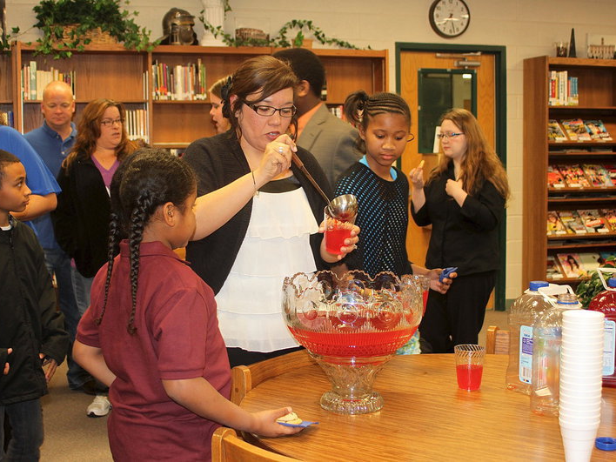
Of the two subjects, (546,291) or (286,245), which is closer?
(546,291)

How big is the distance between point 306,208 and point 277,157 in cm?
30

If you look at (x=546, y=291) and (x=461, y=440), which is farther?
(x=546, y=291)

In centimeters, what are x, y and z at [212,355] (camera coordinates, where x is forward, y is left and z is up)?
(146, 20, -26)

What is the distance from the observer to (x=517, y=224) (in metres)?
6.59

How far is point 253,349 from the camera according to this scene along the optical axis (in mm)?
1877

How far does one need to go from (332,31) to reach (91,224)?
3076 mm

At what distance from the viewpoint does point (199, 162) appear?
6.31 ft

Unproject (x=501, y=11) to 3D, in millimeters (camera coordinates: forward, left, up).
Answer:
(6433, -1772, 2007)

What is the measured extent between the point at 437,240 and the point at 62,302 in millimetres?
2254

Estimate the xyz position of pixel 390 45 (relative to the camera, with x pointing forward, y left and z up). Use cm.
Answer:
(620, -72, 163)

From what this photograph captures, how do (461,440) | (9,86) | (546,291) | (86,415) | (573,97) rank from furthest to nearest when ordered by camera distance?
(573,97), (9,86), (86,415), (546,291), (461,440)

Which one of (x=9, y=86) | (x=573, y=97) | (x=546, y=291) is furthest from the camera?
(x=573, y=97)

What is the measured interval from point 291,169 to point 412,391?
0.76 metres

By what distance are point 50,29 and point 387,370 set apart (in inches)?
171

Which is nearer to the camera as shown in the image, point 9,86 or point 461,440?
point 461,440

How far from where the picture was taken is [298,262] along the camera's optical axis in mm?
1948

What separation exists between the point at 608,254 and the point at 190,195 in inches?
238

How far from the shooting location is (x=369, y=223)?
2.46 metres

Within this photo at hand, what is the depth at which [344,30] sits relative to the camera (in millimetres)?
6054

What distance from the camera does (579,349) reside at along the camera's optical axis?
1148mm

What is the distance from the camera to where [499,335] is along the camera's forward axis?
2047mm

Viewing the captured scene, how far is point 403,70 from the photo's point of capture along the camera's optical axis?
247 inches
